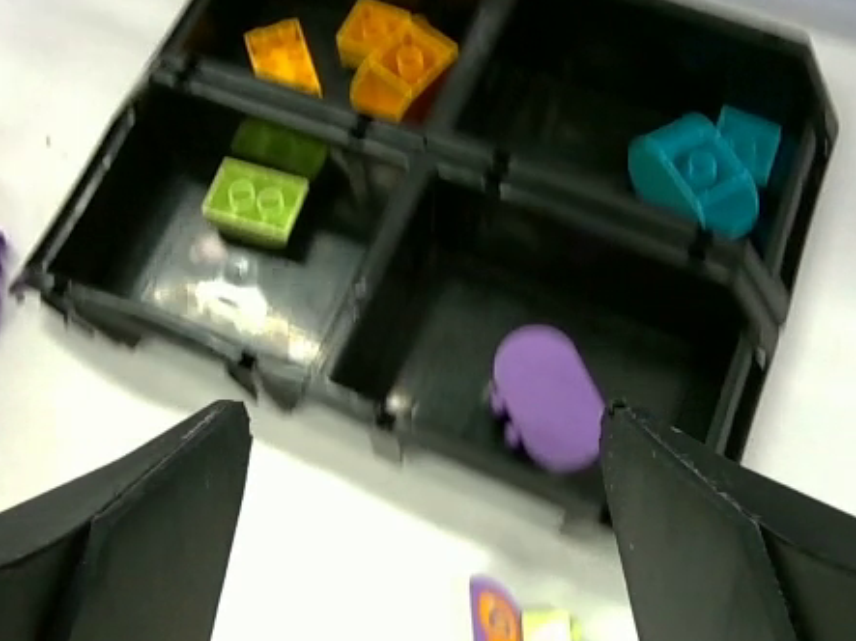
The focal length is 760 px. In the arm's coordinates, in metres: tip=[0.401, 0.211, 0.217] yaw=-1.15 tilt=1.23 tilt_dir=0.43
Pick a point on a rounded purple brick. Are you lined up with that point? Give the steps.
Rounded purple brick: pixel (549, 392)
Going straight down, the gripper lands at: (441, 529)
Gap right in the picture ~ 0.048 m
Gap up in the picture ~ 0.054 m
Picture right, in the arm's axes = (cos(yaw), sin(yaw)) = (cos(-1.15), sin(-1.15)) = (0.408, -0.913)
Picture up, in the arm's axes = (-sin(yaw), cos(yaw)) = (0.913, 0.408)
Move = gap right * picture right + gap up * picture up = 0.048 * (0.408, -0.913) + 0.054 * (0.913, 0.408) = (0.069, -0.022) m
Target = tip + move = (0.401, 0.211) + (0.069, -0.022) = (0.470, 0.189) m
Length of the move = sqrt(0.069**2 + (-0.022)**2) = 0.072 m
Lined up (within 0.02 m)? 0.072 >= 0.02, so no
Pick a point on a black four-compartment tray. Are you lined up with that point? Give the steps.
Black four-compartment tray: pixel (462, 222)
Going straight down, the gripper lands at: (441, 529)
Gap right in the picture ~ 0.012 m
Gap up in the picture ~ 0.134 m
Picture right, in the arm's axes = (cos(yaw), sin(yaw)) = (cos(-1.15), sin(-1.15)) = (0.408, -0.913)
Picture up, in the arm's axes = (-sin(yaw), cos(yaw)) = (0.913, 0.408)
Move = gap right * picture right + gap up * picture up = 0.012 * (0.408, -0.913) + 0.134 * (0.913, 0.408) = (0.127, 0.044) m
Target = tip + move = (0.401, 0.211) + (0.127, 0.044) = (0.528, 0.255) m
Length of the move = sqrt(0.127**2 + 0.044**2) = 0.134 m
Lined up (within 0.02 m)? 0.134 >= 0.02, so no
